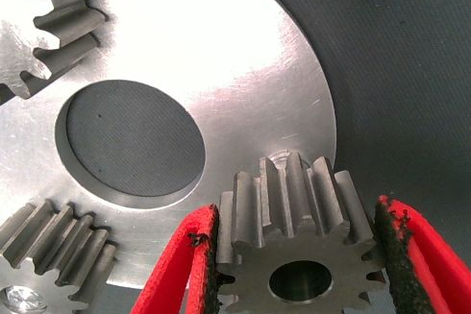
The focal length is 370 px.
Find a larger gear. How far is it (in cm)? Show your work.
Location: (298, 253)
Edge pixels: (217, 258), (370, 227)
Span in pixels = sqrt((370 - 217)**2 + (258 - 227)**2) = 156 px
Real span ~ 3.5 cm
Depth = focal length * real span / span in pixels = 370 * 3.5 / 156 = 8.3 cm
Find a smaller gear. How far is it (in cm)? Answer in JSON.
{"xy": [34, 280], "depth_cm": 11.3}
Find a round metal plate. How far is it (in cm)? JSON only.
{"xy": [194, 31], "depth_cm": 10.5}
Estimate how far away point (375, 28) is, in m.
0.112
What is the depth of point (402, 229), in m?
0.078
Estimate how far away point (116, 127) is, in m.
0.126
